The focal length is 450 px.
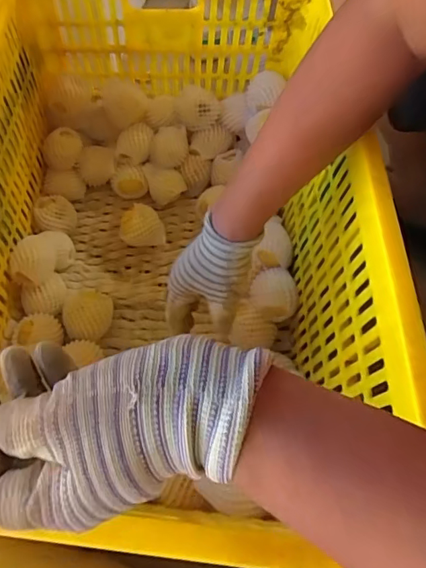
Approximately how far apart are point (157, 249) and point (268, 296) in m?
0.188

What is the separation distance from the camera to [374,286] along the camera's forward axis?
1.283 ft

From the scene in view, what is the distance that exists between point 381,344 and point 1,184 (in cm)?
45.9

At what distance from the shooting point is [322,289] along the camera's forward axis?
1.674 ft

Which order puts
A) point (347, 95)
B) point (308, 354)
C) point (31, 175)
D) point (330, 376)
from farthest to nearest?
point (31, 175) > point (308, 354) > point (330, 376) > point (347, 95)

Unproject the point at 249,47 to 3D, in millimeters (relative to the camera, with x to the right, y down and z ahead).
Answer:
(53, -341, 623)

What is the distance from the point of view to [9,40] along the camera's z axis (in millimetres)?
507

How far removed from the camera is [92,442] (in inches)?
7.39

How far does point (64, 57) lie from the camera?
0.627 meters

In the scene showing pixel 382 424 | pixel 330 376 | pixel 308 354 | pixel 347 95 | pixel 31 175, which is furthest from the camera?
pixel 31 175

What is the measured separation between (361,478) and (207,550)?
14.0 cm

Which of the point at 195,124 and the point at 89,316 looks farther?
the point at 195,124

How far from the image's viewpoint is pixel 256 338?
0.603 m

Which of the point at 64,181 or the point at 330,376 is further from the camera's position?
the point at 64,181

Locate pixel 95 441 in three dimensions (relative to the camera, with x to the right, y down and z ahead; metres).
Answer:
(-0.048, 0.061, 0.188)

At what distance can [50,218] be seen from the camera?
25.38 inches

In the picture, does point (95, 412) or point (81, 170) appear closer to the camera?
point (95, 412)

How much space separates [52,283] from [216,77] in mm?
394

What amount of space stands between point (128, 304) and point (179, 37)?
0.384 meters

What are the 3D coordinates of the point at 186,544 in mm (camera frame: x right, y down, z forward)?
(-18, 146, 288)

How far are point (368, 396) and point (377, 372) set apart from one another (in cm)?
2.9

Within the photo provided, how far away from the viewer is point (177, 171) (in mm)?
687

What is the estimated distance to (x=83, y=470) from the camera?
190 mm
